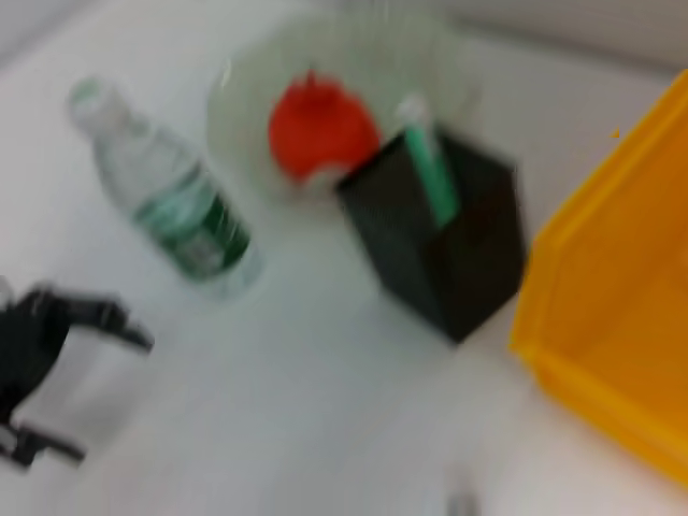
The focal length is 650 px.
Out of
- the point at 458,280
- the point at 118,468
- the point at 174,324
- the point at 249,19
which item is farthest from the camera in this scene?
the point at 249,19

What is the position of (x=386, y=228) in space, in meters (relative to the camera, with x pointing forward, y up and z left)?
(0.338, 0.016, -0.018)

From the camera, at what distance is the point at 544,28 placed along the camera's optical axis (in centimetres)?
54.2

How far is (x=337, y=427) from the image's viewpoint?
0.39 meters

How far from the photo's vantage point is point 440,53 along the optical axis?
0.53m

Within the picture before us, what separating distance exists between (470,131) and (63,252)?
34.8 cm

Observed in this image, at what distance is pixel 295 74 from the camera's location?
1.831ft

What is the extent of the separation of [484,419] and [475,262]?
0.09m

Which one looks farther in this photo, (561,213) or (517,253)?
(517,253)

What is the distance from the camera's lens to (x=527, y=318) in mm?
314

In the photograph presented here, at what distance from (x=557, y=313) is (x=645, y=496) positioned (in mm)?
100

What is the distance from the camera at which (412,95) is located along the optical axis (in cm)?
53.8

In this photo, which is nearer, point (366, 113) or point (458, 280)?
point (458, 280)

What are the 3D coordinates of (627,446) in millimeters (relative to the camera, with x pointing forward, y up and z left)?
(333, -95, -140)

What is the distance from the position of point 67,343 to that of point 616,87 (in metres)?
0.45

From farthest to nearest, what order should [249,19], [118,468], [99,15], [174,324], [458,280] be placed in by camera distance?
[99,15] → [249,19] → [174,324] → [118,468] → [458,280]

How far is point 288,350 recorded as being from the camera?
0.43 meters

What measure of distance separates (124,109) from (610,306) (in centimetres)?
28.8

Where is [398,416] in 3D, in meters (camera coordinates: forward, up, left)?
(0.381, -0.092, -0.027)

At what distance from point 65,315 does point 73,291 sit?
13.6cm

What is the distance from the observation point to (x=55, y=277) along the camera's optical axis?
535mm

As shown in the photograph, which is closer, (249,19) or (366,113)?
(366,113)

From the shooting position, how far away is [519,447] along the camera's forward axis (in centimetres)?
35.2
